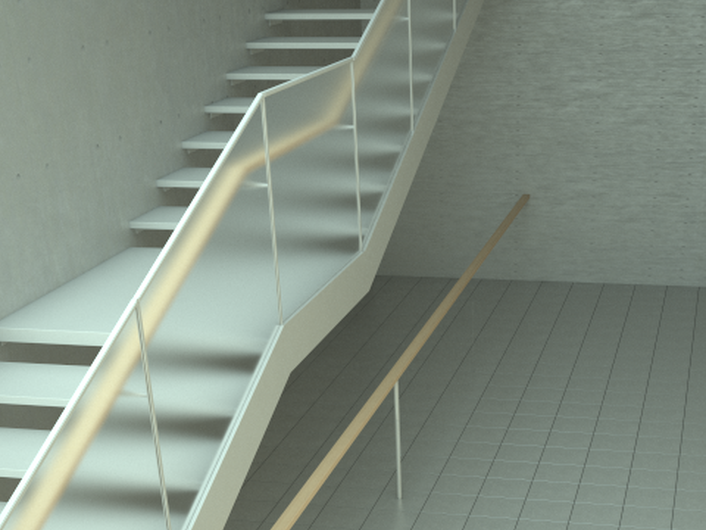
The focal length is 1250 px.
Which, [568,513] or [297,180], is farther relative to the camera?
[568,513]

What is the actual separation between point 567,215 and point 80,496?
984 centimetres

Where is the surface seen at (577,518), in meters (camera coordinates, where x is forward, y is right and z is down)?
(7.87, 1.42, 1.53)

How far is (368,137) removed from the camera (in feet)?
25.8

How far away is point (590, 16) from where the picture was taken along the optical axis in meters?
13.1

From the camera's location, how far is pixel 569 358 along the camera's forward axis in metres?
11.1

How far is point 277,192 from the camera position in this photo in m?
6.27

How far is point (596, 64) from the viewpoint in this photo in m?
13.1

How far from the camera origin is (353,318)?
12.6m

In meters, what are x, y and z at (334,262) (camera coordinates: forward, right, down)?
(7.20, -0.10, 0.00)

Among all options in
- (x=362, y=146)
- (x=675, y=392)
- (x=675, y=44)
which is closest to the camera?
(x=362, y=146)

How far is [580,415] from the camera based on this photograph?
9.72 meters

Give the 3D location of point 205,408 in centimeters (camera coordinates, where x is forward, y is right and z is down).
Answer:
(534, -62, 58)

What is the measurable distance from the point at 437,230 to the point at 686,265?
2599 mm

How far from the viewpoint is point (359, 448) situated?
923cm

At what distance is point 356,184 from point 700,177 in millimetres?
6425

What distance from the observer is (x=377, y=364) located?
11156 mm

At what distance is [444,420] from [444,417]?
0.07m

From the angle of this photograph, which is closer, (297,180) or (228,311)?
(228,311)

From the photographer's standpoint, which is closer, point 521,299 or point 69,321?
point 69,321

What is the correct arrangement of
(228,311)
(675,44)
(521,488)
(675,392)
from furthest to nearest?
(675,44) > (675,392) > (521,488) > (228,311)

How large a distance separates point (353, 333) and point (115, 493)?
7635 mm

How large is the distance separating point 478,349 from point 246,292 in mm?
5868
